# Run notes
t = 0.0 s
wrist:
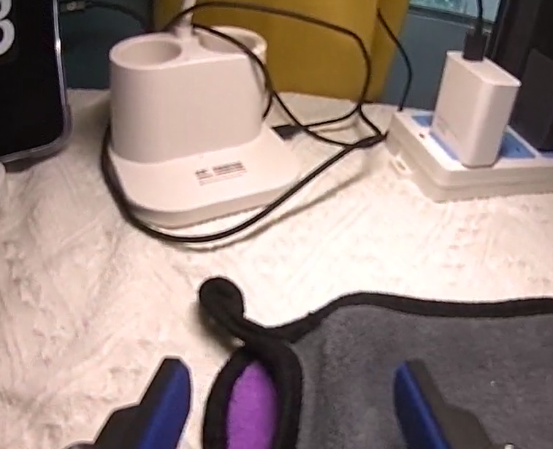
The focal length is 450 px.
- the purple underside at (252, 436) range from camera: 0.141m
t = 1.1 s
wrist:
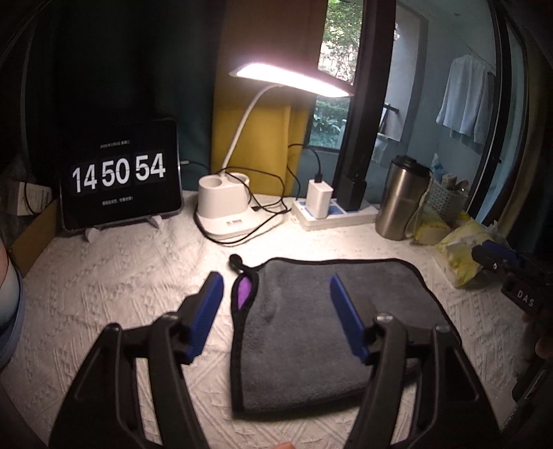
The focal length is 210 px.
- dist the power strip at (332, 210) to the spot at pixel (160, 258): 0.316m
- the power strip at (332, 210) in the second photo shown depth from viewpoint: 0.405m
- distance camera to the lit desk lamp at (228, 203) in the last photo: 0.355m
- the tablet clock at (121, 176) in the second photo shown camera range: 0.293m
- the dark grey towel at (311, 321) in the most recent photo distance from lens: 0.217m
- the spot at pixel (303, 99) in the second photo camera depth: 0.314m
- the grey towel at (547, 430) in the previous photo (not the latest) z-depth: 0.140m
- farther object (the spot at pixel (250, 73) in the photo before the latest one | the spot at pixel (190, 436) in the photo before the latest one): The spot at pixel (250, 73) in the photo before the latest one
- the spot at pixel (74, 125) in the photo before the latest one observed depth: 0.287m
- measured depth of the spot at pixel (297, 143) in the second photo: 0.364m
